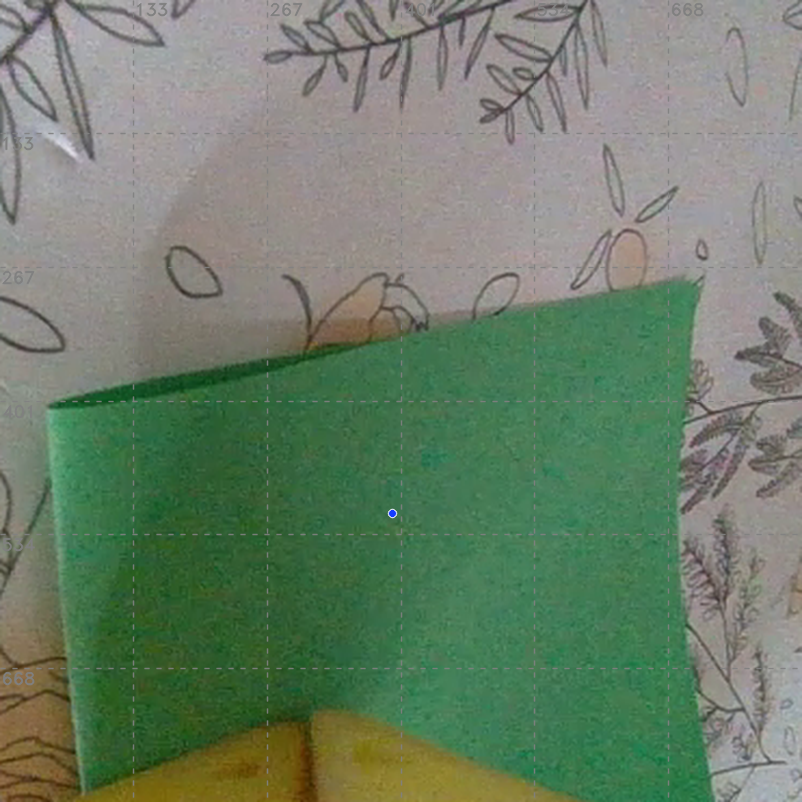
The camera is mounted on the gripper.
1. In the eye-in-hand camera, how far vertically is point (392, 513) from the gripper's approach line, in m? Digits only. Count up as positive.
0.025
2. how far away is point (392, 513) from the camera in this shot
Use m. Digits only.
0.092
